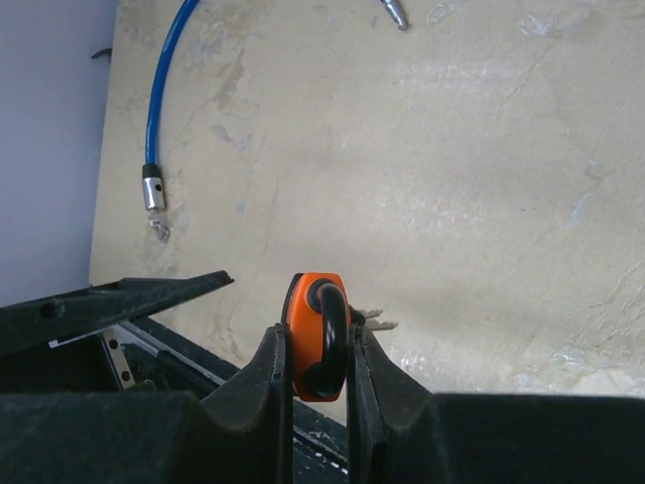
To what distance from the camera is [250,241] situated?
0.487 metres

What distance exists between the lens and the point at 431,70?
1.176ft

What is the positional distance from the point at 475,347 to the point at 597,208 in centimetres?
13.2

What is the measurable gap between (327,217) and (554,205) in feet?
0.651

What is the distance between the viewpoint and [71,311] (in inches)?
8.02

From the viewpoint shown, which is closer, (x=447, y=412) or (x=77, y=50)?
(x=447, y=412)

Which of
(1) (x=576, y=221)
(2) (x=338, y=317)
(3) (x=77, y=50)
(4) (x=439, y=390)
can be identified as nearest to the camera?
(2) (x=338, y=317)

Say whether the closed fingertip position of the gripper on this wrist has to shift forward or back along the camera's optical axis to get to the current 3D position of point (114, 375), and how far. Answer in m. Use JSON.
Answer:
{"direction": "forward", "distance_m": 0.103}

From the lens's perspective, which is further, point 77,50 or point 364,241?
point 77,50

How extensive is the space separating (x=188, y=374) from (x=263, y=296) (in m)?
0.164

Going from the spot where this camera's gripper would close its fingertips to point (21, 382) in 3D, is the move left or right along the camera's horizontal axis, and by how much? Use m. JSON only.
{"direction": "left", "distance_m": 0.141}

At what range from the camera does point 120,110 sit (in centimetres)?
65.6

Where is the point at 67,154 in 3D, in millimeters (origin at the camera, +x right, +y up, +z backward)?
(-401, 136, -689)

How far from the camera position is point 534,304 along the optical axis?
0.309m

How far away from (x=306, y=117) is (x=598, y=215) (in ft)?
0.893

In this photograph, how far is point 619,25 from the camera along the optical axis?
0.280 meters

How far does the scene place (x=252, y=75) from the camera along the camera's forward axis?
48.7 centimetres

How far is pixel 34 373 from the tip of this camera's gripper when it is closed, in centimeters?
15.6

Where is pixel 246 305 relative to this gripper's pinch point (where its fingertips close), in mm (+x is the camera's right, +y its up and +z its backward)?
(-85, -42, -341)

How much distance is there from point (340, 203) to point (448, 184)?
0.351 ft

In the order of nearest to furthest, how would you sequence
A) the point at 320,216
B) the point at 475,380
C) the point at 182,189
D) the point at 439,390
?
the point at 475,380
the point at 439,390
the point at 320,216
the point at 182,189

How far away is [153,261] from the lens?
1.978ft

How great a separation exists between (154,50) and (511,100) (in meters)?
0.492

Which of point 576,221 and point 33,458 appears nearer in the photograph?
point 33,458

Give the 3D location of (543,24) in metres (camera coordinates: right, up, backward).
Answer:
(0.157, 0.154, -0.308)

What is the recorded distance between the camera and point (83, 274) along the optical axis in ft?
2.452

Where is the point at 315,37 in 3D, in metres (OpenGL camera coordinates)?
(-0.006, 0.201, -0.432)
